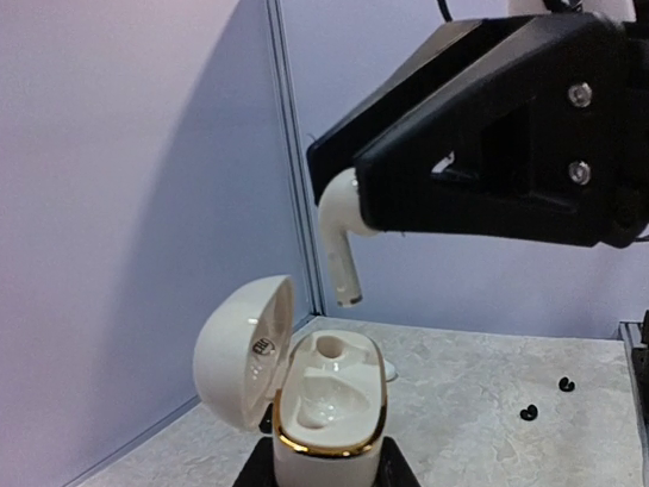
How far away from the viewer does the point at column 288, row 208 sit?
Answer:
97.3 cm
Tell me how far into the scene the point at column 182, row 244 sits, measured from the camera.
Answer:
70.0 cm
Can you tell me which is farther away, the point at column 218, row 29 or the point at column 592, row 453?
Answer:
the point at column 218, row 29
